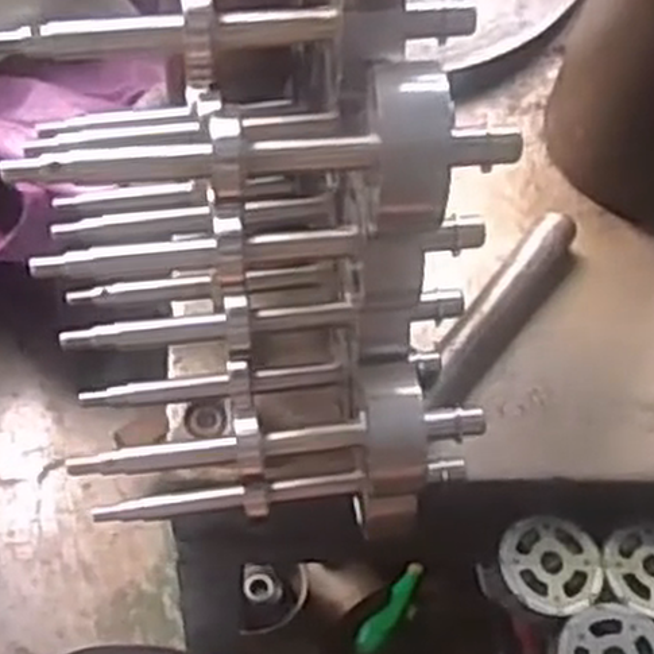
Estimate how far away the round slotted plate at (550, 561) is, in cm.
52.1
